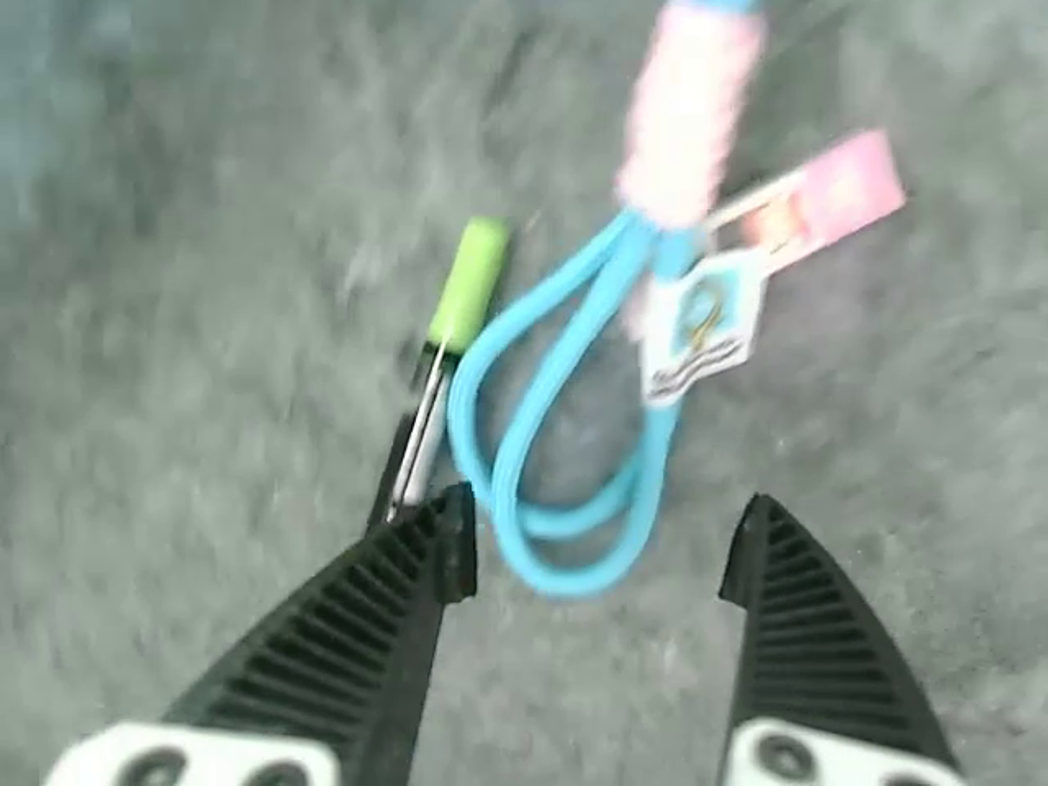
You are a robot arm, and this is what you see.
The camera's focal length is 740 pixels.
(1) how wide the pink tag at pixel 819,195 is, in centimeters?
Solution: 1.7 centimeters
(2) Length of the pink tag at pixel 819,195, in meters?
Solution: 0.032 meters
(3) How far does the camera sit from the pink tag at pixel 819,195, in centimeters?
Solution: 15.2 centimeters
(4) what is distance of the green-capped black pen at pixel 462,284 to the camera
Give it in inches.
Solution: 6.0 inches
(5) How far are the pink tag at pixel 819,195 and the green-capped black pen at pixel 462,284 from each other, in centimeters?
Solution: 7.5 centimeters
